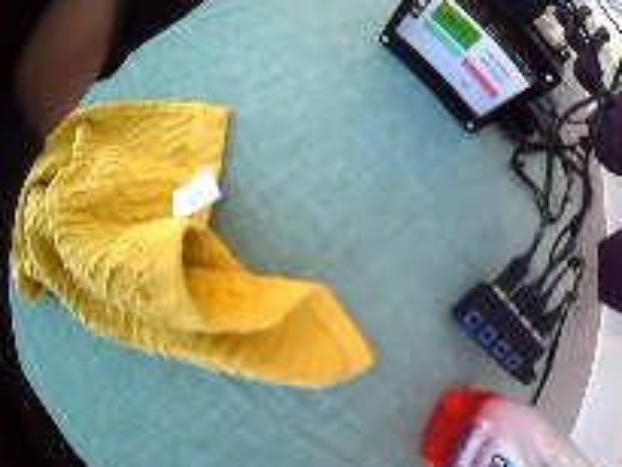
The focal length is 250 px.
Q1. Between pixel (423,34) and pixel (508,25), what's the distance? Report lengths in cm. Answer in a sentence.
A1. As the crow flies, pixel (423,34) to pixel (508,25) is 7.1 cm.

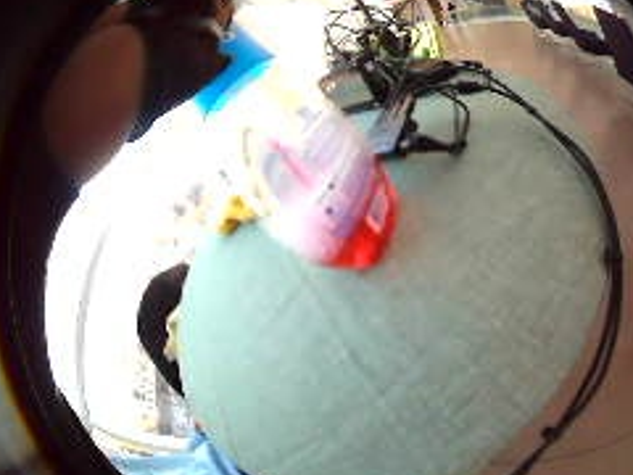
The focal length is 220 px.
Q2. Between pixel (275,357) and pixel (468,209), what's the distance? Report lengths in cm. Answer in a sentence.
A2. As the crow flies, pixel (275,357) to pixel (468,209) is 20.9 cm.

